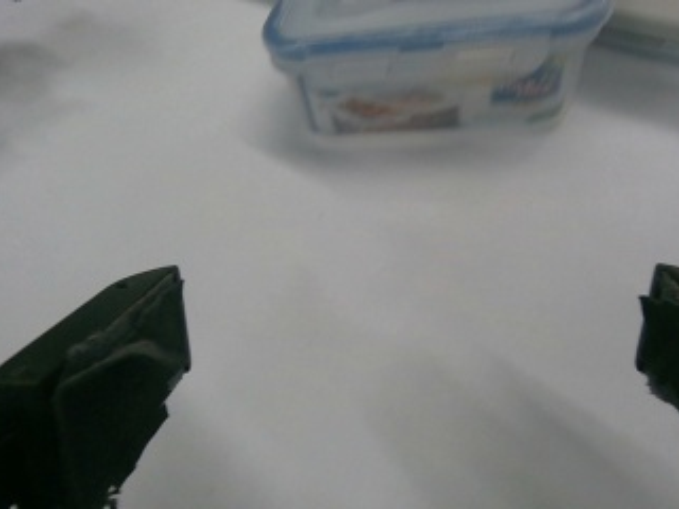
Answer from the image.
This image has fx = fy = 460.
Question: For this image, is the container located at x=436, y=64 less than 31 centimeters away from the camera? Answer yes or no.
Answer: Yes.

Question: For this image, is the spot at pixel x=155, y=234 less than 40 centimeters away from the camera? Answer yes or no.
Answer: Yes.

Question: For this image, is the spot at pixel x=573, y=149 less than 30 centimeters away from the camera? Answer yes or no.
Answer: Yes.

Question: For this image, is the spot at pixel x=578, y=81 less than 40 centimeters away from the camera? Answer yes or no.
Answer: Yes.

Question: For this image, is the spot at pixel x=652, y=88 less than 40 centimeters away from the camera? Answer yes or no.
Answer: Yes.

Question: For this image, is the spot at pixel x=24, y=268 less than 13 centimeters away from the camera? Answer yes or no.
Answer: No.

